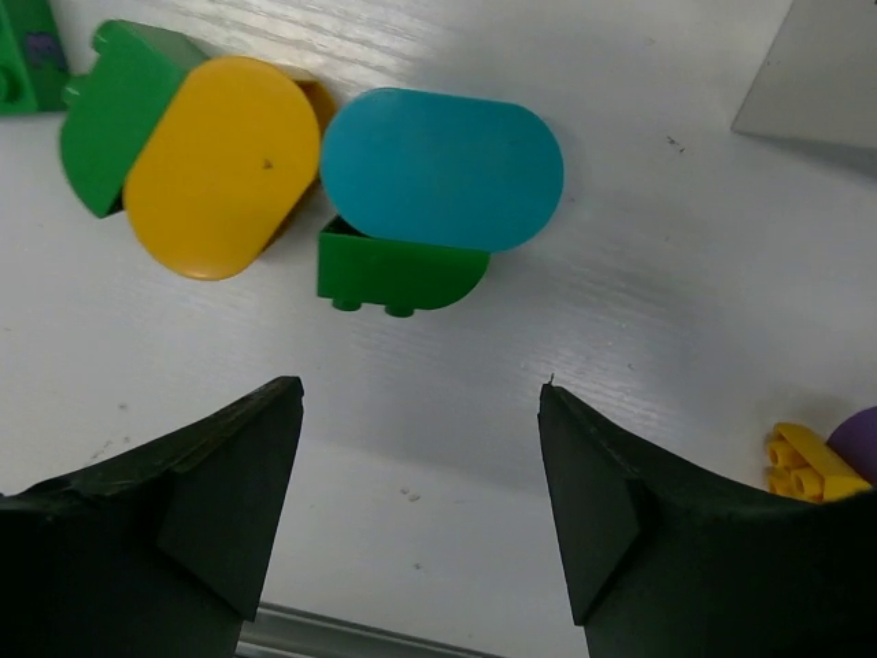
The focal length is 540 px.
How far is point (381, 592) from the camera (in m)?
0.245
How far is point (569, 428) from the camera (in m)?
0.115
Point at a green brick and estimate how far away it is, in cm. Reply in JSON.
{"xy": [34, 74], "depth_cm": 14.6}
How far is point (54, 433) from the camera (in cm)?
21.3
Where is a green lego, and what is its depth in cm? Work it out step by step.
Location: (117, 103)
Endpoints: (71, 185), (160, 29)
Size in the image = √((160 - 71)² + (185 - 29)²) = 180 px
Actual size ≈ 4.7 cm
Distance = focal length · actual size / size in the image = 540 · 4.7 / 180 = 14.1 cm
